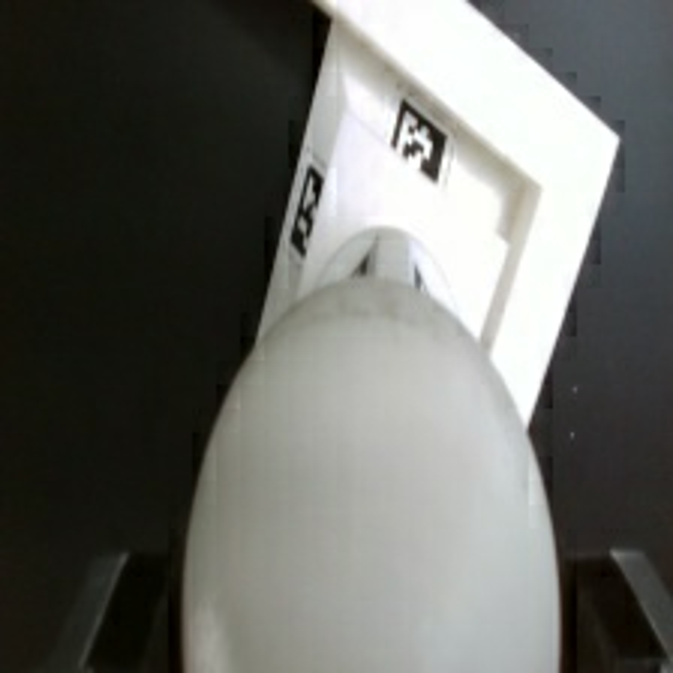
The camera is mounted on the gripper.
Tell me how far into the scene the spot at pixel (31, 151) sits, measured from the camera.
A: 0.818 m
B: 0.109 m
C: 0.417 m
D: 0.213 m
D
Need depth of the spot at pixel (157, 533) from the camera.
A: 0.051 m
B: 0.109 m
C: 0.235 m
C
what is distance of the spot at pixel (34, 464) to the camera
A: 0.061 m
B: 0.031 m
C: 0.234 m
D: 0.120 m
C
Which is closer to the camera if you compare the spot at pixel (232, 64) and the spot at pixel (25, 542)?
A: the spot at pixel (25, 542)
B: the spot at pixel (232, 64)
B
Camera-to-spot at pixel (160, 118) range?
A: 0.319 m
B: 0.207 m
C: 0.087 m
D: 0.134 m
B
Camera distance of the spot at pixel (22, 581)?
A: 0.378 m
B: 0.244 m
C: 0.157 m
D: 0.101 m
B
